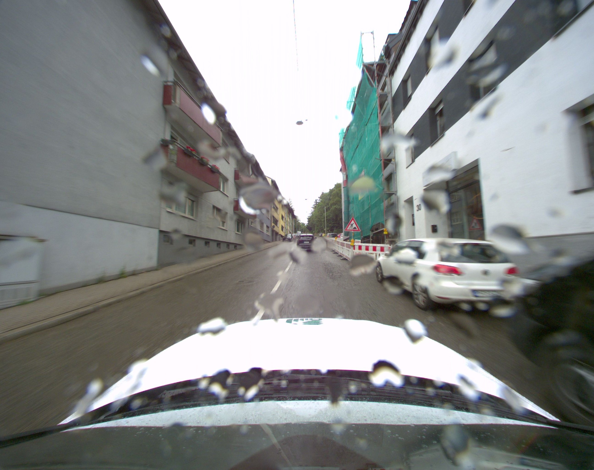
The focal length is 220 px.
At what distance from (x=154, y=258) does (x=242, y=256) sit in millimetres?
7131

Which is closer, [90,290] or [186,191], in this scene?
[90,290]

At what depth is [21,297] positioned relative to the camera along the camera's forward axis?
483 cm

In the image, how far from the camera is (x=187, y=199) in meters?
12.6

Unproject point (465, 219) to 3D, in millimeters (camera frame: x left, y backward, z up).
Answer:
(-6507, -8805, 552)

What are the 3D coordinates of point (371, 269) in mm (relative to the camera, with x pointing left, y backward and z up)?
(-3372, -10725, -1711)

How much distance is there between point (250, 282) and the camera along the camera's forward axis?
24.4 feet

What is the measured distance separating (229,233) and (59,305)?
1372 centimetres

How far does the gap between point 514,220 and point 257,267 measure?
933 cm

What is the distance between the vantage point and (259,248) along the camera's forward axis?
23963 mm

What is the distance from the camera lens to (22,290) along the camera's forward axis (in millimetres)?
4871

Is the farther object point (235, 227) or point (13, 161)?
point (235, 227)

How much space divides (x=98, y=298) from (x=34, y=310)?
1.03 metres

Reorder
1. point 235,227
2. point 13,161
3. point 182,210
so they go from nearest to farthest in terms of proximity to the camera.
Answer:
point 13,161 < point 182,210 < point 235,227

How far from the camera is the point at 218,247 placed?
16721 millimetres

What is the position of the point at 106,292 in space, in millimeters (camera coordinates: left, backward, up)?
(5329, -6100, -1587)

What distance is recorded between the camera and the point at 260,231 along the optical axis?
3124cm

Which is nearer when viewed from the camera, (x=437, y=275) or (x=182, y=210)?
(x=437, y=275)

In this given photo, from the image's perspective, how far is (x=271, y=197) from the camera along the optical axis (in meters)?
40.3

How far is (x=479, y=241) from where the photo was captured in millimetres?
4417

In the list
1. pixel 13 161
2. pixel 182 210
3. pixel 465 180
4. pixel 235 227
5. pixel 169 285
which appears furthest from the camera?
pixel 235 227

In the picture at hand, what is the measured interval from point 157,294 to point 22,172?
4025mm

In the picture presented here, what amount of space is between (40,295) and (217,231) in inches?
434
